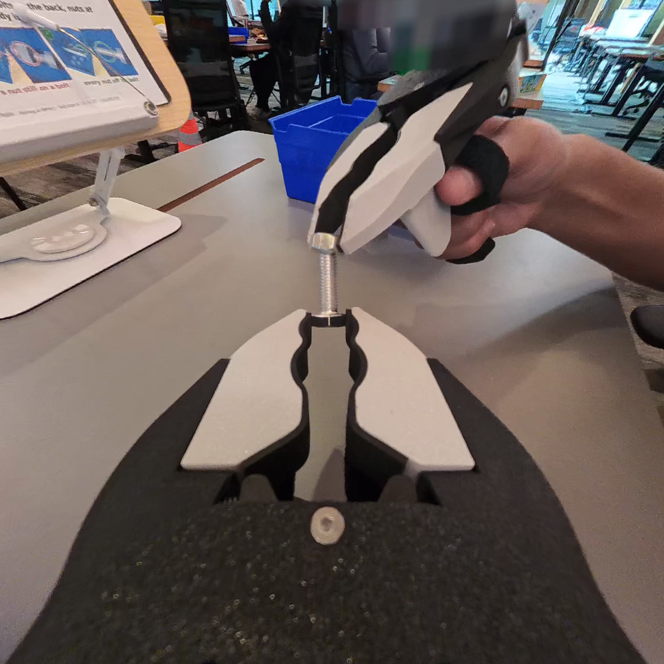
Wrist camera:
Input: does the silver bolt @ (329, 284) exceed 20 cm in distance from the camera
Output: No.
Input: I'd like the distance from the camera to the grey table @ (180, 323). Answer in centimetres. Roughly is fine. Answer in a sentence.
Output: The grey table @ (180, 323) is at a depth of 26 cm.
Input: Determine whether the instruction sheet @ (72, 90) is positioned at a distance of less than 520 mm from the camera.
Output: Yes.
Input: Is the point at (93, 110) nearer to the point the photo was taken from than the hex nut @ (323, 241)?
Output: No.
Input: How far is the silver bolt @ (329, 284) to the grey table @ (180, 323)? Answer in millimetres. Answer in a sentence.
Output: The actual distance between the silver bolt @ (329, 284) and the grey table @ (180, 323) is close to 198 mm.
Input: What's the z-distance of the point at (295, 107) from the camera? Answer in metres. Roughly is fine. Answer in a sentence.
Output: The z-distance from the camera to the point at (295, 107) is 3.33 m.
